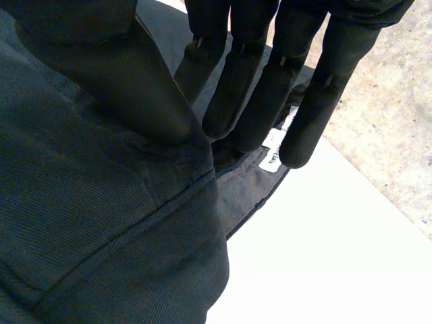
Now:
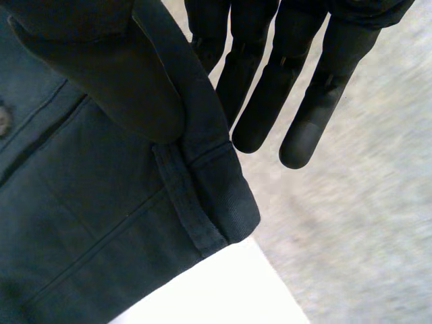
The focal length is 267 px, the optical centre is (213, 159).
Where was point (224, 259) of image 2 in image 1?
[348, 192]
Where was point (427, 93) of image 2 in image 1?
out of view
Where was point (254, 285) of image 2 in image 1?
[390, 223]
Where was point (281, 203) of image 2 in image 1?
[401, 117]
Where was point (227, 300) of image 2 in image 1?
[376, 240]
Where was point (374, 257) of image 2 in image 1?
out of view
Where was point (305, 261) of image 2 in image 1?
out of view
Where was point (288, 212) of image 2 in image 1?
[415, 127]
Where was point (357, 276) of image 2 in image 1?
out of view
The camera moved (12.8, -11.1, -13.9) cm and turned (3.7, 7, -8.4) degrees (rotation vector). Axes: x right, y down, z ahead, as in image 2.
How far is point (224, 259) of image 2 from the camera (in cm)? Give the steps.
Same point in image 1: (348, 192)
Lens distortion: small
Without the rotation = (348, 192) rotated by (-3.7, -7, 8.4) degrees = (304, 224)
Shift in x = 304 − 224 = 80 px
Pixels from centre = 304 − 213 = 91 px
Depth = (focal length × move right − pixels from centre × move ahead) / shift = (267 × 12.8 − 91 × (-13.9)) / 80 = (3417.6 − (-1264.9)) / 80 = 4682.5 / 80 = 58.5 cm
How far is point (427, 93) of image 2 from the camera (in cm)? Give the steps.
Same point in image 1: out of view, so can't triangulate
Estimated depth ≈ 53.4 cm
